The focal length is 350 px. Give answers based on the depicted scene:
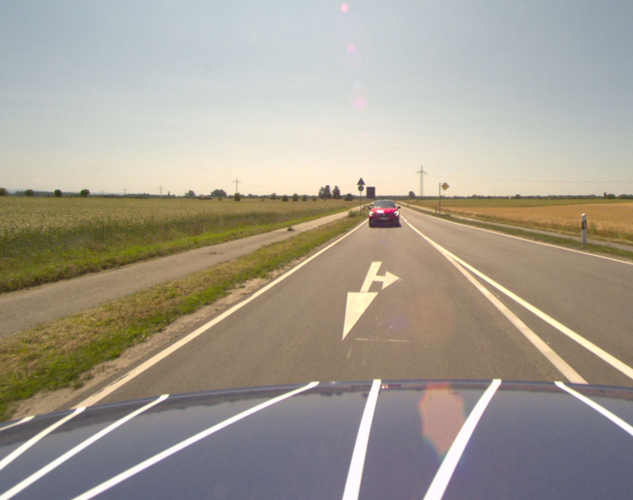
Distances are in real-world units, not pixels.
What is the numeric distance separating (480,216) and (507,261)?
118 feet

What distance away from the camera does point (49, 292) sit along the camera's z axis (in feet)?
28.6

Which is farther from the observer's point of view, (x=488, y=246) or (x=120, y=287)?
(x=488, y=246)

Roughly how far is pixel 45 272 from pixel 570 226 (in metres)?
25.9

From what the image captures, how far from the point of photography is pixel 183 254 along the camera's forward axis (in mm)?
13388

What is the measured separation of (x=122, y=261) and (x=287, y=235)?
9415 mm

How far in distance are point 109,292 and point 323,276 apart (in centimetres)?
440

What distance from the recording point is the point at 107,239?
13133mm

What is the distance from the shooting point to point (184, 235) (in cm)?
1703

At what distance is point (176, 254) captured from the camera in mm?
13076

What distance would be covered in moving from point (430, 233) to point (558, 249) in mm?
6730

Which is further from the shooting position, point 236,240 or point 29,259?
point 236,240

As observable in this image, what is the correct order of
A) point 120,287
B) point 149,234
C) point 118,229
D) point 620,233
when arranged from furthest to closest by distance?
point 620,233 > point 149,234 > point 118,229 > point 120,287

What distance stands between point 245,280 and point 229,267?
6.87 feet

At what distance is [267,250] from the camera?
13.0 meters

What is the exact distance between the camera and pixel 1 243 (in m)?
10.4

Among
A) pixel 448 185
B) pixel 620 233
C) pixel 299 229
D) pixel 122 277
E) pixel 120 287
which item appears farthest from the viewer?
pixel 448 185

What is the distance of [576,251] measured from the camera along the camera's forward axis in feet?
31.4

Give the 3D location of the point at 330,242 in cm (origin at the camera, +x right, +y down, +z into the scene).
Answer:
(73, -34, 1485)

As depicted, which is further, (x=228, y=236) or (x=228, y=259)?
(x=228, y=236)

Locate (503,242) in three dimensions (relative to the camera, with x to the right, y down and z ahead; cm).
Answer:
(686, -22, 1203)

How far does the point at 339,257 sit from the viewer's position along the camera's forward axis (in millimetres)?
10644

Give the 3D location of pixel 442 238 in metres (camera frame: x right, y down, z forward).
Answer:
(5.38, -0.48, 14.36)
